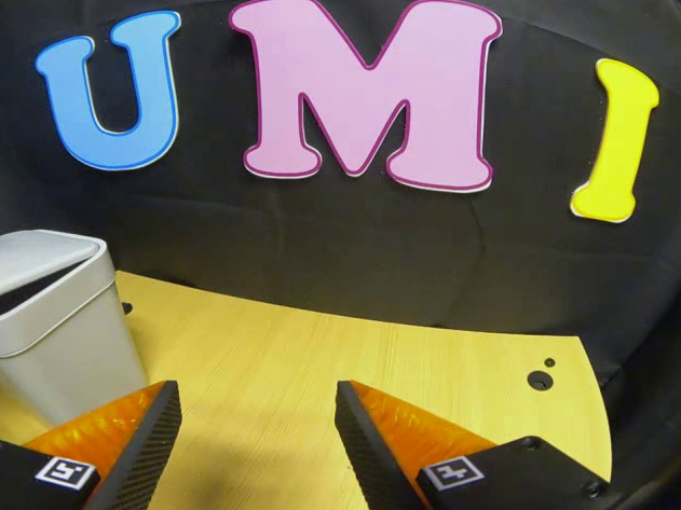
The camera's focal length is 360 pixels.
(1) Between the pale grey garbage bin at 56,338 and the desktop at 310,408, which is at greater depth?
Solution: the desktop
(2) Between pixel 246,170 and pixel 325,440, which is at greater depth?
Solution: pixel 246,170
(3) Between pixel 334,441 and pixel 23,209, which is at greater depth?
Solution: pixel 23,209
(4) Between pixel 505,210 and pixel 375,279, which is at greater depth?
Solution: pixel 375,279
